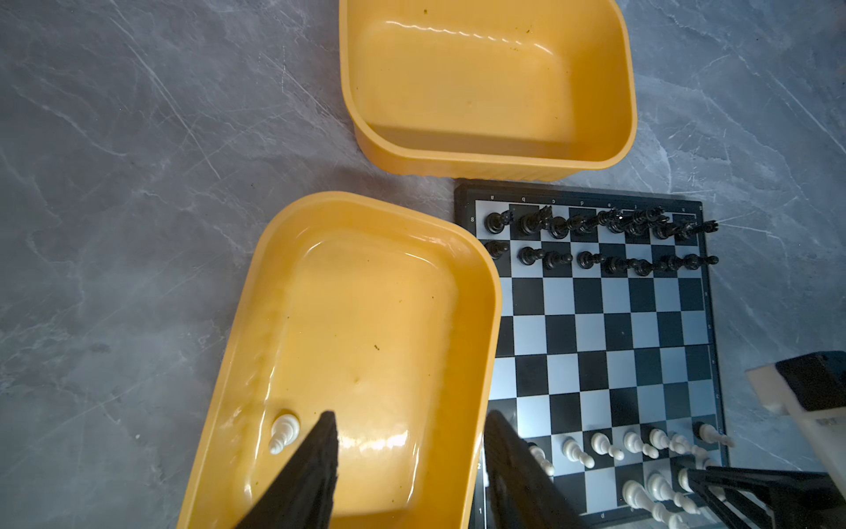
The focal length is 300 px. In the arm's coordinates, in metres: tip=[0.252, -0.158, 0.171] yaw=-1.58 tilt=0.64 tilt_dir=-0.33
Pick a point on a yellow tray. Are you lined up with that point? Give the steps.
Yellow tray: pixel (365, 327)
Spot straight below the gripper: (365, 352)
Offset right in the picture ~ 0.000 m
Offset up in the picture ~ 0.018 m
Picture right, in the arm's axes = (cos(yaw), sin(yaw)) = (cos(-1.58), sin(-1.58)) = (-0.009, -1.000)
Picture up, in the arm's axes = (-sin(yaw), cos(yaw)) = (1.000, -0.009)
Move = offset right * picture right + offset up * picture up = 0.000 * (-0.009, -1.000) + 0.018 * (1.000, -0.009) = (0.018, 0.000) m
Target = tip + move = (0.252, -0.158) + (0.018, 0.000) = (0.270, -0.158) m
Length of the move = sqrt(0.018**2 + 0.000**2) = 0.018 m
Lined up (within 0.02 m)? 0.018 < 0.02, so yes
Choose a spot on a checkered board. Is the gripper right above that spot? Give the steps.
Checkered board: pixel (606, 360)
Spot straight below the gripper: (365, 352)
Offset right in the picture ~ 0.222 m
Offset up in the picture ~ -0.013 m
Picture right, in the arm's axes = (cos(yaw), sin(yaw)) = (cos(-1.58), sin(-1.58)) = (-0.009, -1.000)
Picture up, in the arm's axes = (-sin(yaw), cos(yaw)) = (1.000, -0.009)
Move = offset right * picture right + offset up * picture up = 0.222 * (-0.009, -1.000) + (-0.013) * (1.000, -0.009) = (-0.015, -0.222) m
Target = tip + move = (0.252, -0.158) + (-0.015, -0.222) = (0.237, -0.380) m
Length of the move = sqrt((-0.015)**2 + (-0.222)**2) = 0.223 m
Lined up (within 0.02 m)? 0.223 >= 0.02, so no
